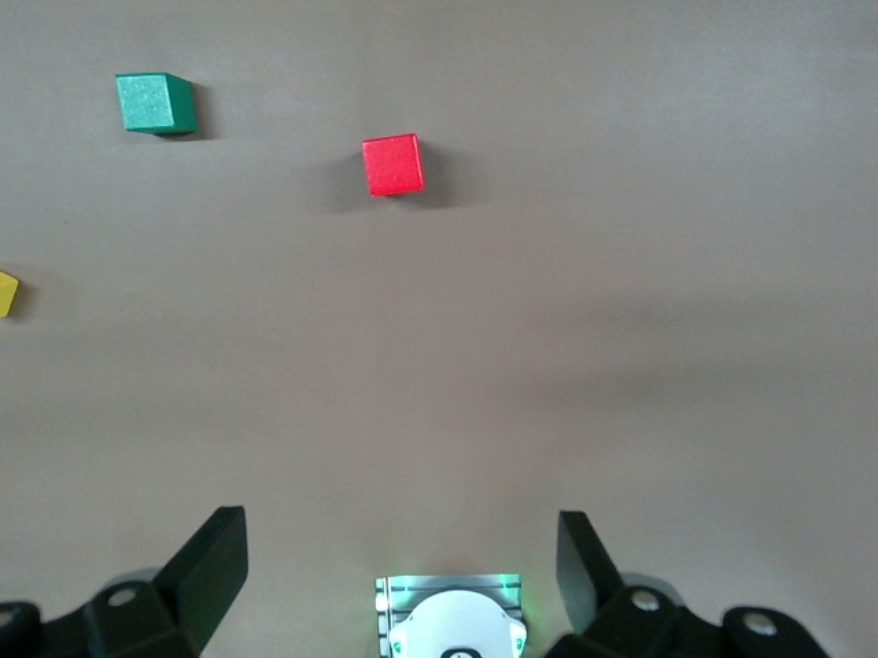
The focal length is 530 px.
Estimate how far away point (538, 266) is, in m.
0.597
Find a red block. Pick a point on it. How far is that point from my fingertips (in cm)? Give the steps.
Where the fingertips would meet: at (407, 524), depth ≈ 16.4 cm
Red block: at (391, 158), depth ≈ 47.6 cm
Ahead = object depth - fingertip depth = 47.6 - 16.4 = 31.2 cm
Right of the fingertips ≈ -3.5 cm
Down from the fingertips ≈ -21.5 cm
Straight-line distance = √(ahead² + right² + down²) = √(31.2² + (-3.5)² + (-21.5)²) = 38.1 cm
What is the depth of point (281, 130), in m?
0.554
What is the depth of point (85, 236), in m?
0.579
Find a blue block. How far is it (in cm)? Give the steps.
Pixel: (157, 103)
Edges: (156, 73), (156, 133)
Apparent span = 133 - 73 = 60 px
True span ≈ 5.4 cm
Distance from the camera = focal length · true span / apparent span = 530 · 5.4 / 60 = 47.7 cm
